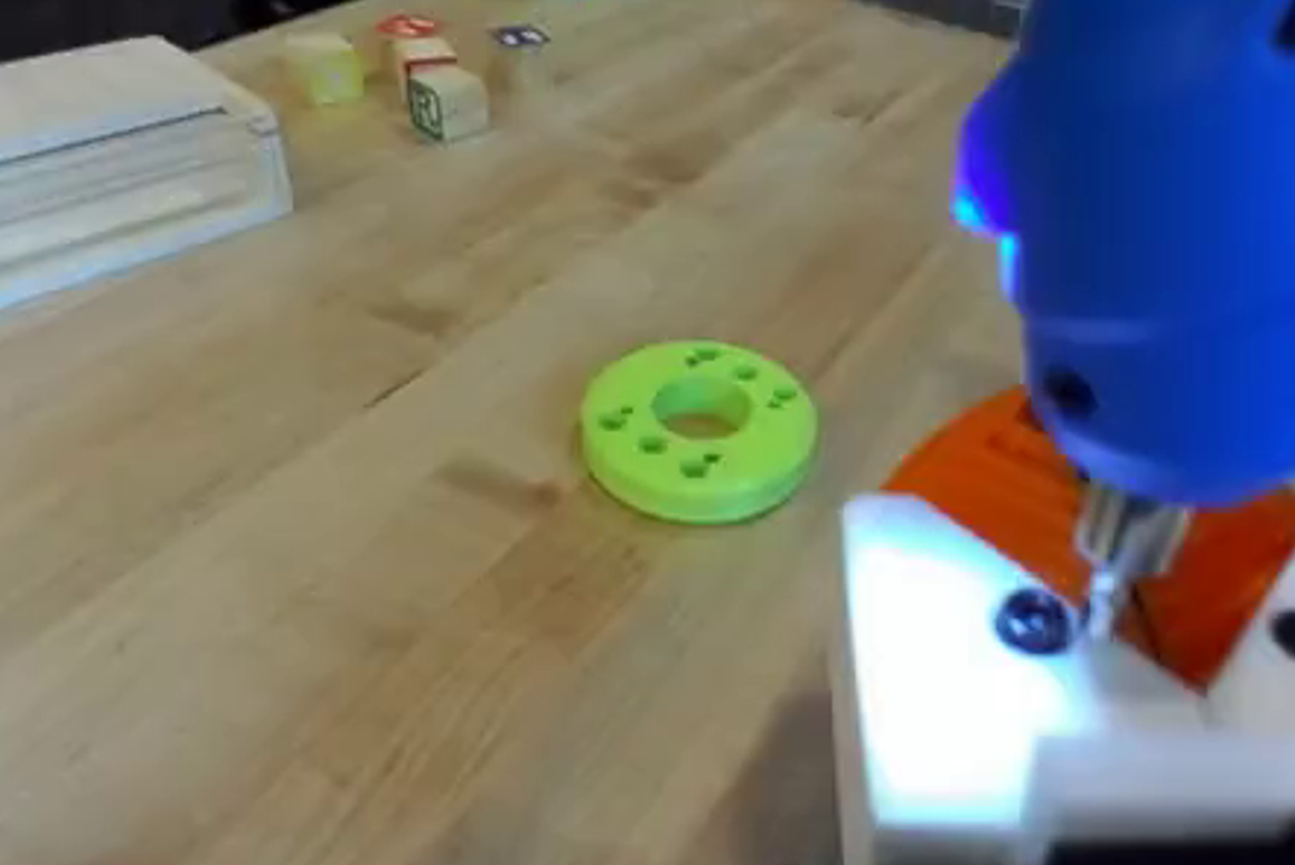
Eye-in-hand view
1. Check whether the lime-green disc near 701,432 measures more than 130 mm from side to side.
no
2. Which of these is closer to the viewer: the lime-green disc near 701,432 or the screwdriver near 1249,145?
Measured from the camera, the closer of the lime-green disc near 701,432 and the screwdriver near 1249,145 is the screwdriver.
